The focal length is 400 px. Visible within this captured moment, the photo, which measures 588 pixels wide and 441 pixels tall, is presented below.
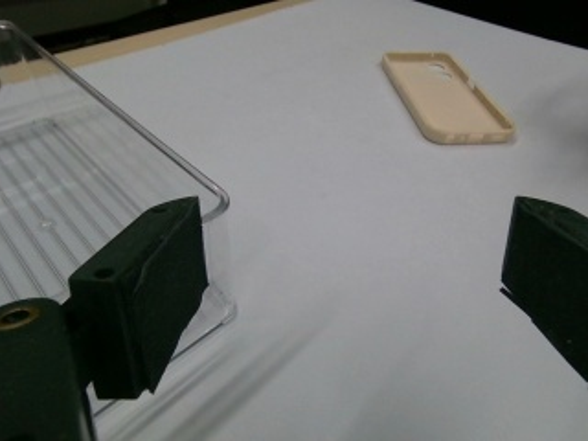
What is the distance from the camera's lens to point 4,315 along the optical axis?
70mm

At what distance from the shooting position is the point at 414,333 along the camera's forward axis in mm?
197

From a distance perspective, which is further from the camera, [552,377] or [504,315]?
[504,315]

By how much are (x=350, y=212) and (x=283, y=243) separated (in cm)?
5.1

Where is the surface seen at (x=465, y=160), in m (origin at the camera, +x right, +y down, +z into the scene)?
(0.137, -0.048, 0.306)

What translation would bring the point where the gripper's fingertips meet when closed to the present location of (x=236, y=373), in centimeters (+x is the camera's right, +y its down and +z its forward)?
(-4.6, 6.8, 7.3)

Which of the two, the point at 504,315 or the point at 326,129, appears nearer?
the point at 504,315

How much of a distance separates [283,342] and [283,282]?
3.7 cm

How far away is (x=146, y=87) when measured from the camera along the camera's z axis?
1.254 ft

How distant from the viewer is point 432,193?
10.86 inches

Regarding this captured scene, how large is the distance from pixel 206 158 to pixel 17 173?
0.406 feet

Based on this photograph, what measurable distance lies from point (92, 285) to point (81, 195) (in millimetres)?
227

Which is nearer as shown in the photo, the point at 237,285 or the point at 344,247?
the point at 237,285

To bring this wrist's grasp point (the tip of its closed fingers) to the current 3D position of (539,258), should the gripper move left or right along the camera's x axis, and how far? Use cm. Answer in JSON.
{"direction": "right", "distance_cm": 3.3}

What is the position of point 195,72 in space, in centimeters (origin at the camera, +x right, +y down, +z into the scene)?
(-9.7, -14.7, 40.6)

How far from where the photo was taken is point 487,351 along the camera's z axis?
0.19 metres

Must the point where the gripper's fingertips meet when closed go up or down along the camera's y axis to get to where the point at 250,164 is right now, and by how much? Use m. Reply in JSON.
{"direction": "up", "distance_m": 0.043}

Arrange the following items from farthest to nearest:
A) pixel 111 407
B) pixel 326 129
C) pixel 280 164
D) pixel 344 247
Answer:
pixel 326 129 > pixel 280 164 > pixel 344 247 > pixel 111 407

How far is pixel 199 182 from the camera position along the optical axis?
169 mm

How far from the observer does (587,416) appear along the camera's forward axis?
0.543 feet

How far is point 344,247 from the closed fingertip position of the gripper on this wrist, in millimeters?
130

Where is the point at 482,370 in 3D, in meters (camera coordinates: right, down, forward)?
(0.090, 0.072, 0.182)

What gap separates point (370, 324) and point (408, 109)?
0.23m

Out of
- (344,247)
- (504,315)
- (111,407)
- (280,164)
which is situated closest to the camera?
(111,407)

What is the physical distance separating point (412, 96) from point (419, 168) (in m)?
0.10

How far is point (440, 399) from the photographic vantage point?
0.567 feet

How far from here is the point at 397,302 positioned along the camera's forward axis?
210 millimetres
